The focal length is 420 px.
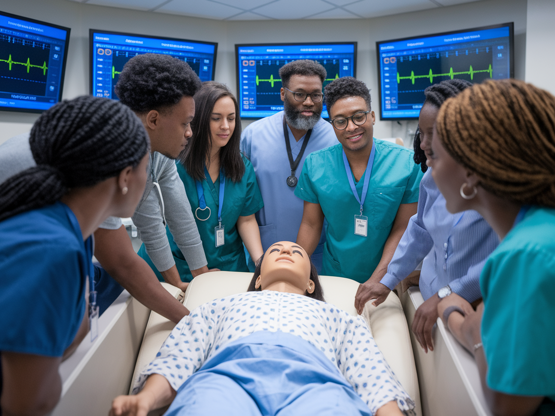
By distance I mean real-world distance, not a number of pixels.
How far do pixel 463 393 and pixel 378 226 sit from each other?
1.08 m

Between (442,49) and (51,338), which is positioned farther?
(442,49)

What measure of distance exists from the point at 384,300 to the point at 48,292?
4.43 ft

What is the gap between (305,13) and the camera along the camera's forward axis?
3854 millimetres

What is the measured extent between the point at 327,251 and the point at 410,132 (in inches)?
89.6

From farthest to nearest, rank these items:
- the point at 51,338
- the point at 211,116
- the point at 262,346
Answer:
the point at 211,116, the point at 262,346, the point at 51,338

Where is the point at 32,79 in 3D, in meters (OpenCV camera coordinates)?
(-1.92, -1.00, 3.25)

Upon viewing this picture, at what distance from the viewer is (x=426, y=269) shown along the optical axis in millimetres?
1612

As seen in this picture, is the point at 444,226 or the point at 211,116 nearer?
the point at 444,226

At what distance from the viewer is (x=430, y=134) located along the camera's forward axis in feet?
4.61

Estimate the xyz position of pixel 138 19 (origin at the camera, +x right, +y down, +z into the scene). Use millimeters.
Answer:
(-1254, -1695, 3763)

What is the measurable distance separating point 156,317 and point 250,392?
27.6 inches

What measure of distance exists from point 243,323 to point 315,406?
0.40m

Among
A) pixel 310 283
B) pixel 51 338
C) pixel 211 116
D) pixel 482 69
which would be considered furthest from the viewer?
pixel 482 69

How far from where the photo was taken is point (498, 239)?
4.16 ft

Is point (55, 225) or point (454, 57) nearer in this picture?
point (55, 225)

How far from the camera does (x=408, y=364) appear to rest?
1.53 m

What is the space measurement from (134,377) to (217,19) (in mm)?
3509

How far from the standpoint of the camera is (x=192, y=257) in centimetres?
209

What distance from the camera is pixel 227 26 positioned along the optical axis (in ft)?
13.5

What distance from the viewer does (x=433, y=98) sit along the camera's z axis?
1428 millimetres

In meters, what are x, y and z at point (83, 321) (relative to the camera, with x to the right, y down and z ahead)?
(-0.55, 0.32, 1.18)

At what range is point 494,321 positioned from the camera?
80cm
